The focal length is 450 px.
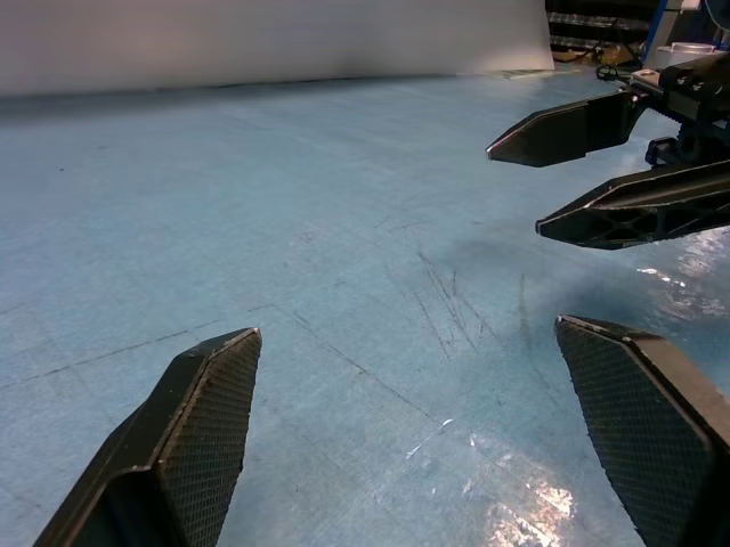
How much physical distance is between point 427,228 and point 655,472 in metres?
0.203

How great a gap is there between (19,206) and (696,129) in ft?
1.091

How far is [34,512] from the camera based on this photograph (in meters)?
0.110

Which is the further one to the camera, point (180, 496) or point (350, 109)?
point (350, 109)

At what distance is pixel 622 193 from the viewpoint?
16.2 cm

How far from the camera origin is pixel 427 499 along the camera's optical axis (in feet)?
0.397

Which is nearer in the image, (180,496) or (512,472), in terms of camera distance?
(180,496)

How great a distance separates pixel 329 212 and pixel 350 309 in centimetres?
9.8

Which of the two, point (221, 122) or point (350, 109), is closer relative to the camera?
point (221, 122)

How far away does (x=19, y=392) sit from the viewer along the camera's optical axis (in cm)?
13.9

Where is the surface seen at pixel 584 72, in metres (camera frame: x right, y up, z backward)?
(0.515, 0.490, -1.038)

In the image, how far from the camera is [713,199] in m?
0.156

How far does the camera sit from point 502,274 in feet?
0.741

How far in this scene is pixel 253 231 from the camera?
24.2 cm

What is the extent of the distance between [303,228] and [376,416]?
5.33 inches

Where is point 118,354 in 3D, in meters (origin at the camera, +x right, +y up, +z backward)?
(-0.086, -0.026, -0.156)

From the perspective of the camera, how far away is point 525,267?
0.764 ft

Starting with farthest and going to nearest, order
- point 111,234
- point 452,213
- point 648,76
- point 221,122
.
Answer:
point 221,122
point 452,213
point 111,234
point 648,76

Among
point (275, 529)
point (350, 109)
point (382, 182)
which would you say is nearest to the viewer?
point (275, 529)

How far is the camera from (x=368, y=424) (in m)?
0.141

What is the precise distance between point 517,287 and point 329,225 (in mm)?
108

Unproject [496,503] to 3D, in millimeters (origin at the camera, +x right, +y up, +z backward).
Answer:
(36, -61, -122)

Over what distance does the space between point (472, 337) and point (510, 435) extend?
0.157 ft
